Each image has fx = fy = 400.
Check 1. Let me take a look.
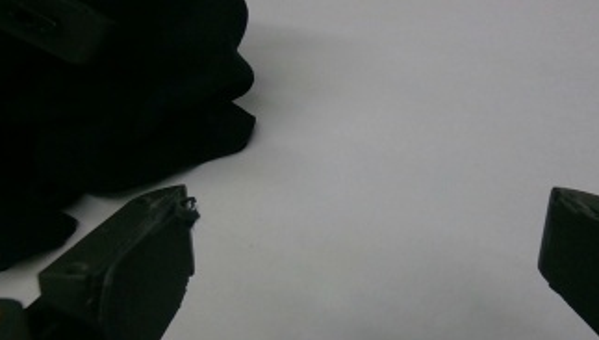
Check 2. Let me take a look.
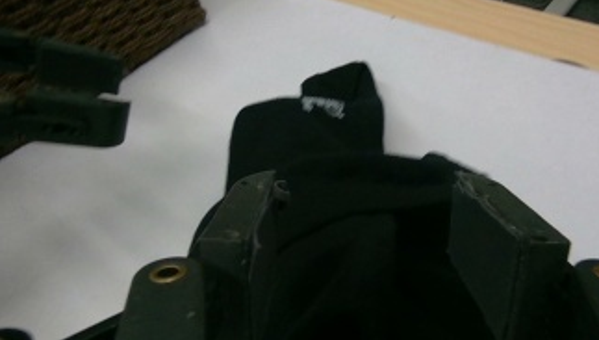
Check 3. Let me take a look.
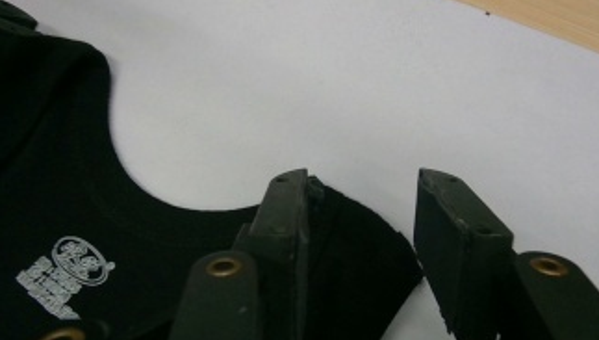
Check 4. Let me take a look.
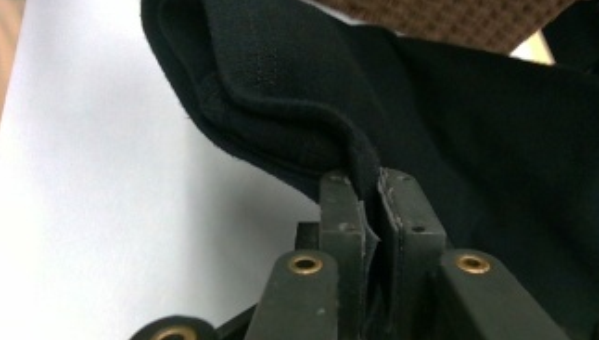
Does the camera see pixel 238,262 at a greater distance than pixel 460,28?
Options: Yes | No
No
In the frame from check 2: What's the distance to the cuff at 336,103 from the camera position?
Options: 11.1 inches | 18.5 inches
11.1 inches
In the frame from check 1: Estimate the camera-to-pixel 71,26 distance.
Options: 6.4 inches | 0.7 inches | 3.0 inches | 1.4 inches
6.4 inches
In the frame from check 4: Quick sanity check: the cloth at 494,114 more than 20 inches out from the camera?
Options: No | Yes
No
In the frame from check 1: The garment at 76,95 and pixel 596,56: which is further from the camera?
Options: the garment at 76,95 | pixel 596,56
pixel 596,56
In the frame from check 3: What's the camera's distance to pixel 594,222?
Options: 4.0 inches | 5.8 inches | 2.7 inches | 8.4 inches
5.8 inches
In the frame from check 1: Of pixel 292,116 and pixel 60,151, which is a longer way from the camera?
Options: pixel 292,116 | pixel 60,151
pixel 292,116
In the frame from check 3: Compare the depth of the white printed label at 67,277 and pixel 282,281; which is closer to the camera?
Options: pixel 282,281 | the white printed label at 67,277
pixel 282,281
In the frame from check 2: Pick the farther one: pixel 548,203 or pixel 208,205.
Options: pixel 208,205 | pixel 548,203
pixel 208,205
